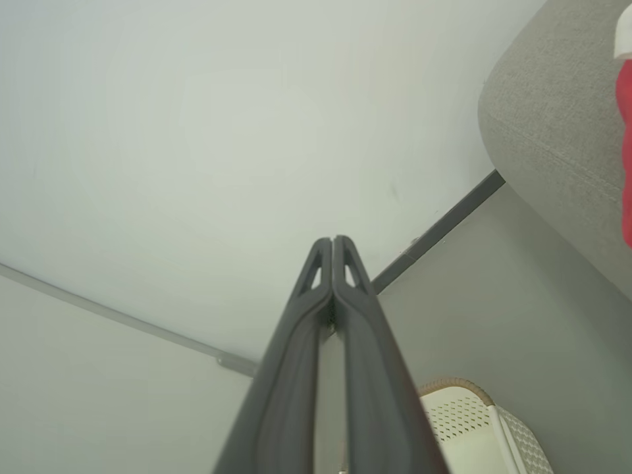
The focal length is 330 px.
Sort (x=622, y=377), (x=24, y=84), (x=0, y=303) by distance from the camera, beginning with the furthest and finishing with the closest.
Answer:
(x=0, y=303) → (x=24, y=84) → (x=622, y=377)

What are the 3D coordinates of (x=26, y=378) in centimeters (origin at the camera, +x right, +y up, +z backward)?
(-68.2, -33.1, -71.8)

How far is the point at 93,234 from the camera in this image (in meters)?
0.822

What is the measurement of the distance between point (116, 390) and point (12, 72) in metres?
0.743

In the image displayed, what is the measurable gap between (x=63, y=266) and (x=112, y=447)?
1.613 feet

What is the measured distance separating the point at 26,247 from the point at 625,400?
4.159ft

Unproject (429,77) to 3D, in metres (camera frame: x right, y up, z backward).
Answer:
(0.219, 0.308, -0.648)

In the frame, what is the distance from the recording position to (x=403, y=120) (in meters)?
0.694

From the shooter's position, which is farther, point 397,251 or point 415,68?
point 397,251

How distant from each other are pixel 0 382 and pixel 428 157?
108.7cm

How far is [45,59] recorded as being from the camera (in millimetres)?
591

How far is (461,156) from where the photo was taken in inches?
29.33

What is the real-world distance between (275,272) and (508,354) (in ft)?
1.926

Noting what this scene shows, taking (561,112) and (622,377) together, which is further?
(622,377)

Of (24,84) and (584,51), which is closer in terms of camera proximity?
(584,51)

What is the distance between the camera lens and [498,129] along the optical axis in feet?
1.287

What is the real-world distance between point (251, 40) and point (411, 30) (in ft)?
0.935

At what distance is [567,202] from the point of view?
0.302 m

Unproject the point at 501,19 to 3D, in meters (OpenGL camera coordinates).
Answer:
(0.333, 0.390, -0.597)

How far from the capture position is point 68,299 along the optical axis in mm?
930

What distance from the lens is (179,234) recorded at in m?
0.828

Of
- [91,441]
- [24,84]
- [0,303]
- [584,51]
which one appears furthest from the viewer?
[0,303]

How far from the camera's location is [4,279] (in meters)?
0.859
